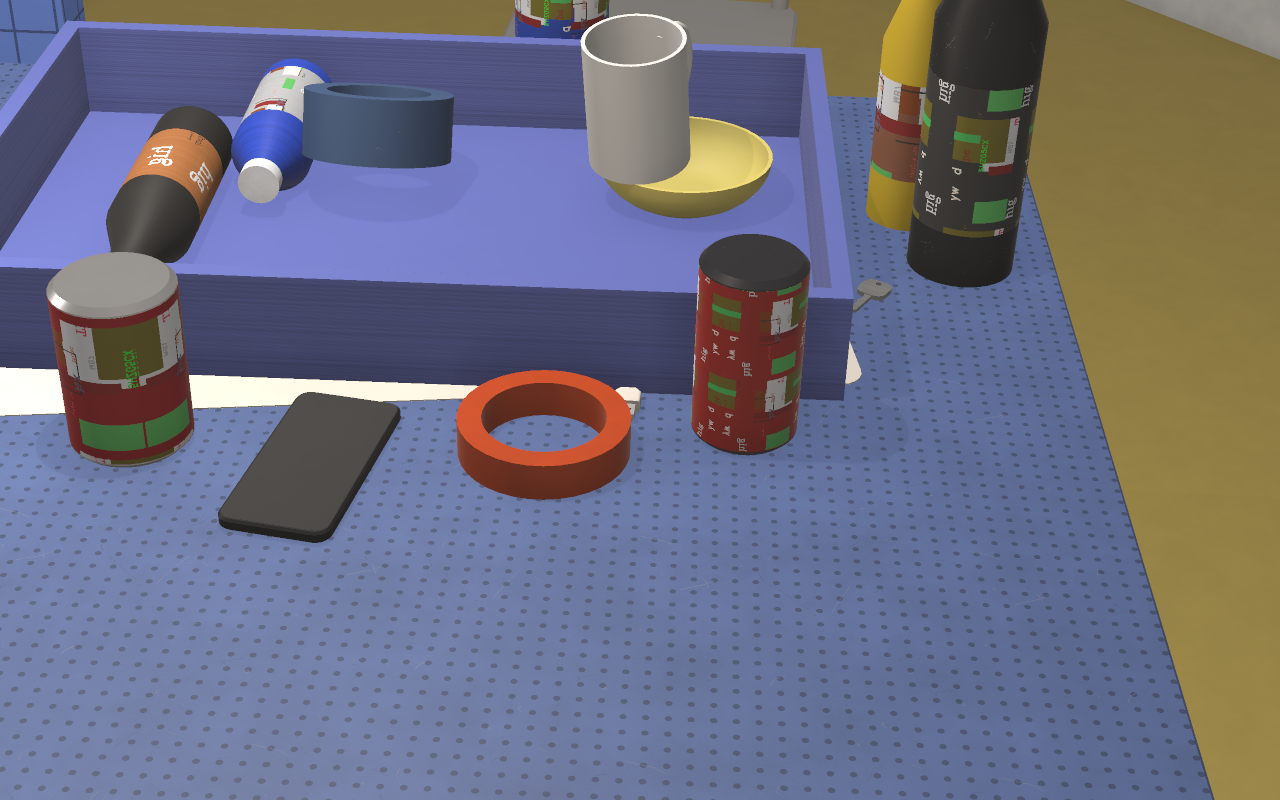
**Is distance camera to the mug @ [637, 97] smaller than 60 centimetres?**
no

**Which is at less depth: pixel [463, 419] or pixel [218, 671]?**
pixel [218, 671]

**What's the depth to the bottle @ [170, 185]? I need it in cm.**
about 134 centimetres

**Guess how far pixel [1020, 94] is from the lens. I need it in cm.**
about 129 centimetres

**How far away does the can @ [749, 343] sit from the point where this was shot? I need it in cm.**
about 113 centimetres

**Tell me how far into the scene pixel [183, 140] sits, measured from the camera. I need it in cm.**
about 139 centimetres

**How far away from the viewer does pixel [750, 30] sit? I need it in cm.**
about 295 centimetres

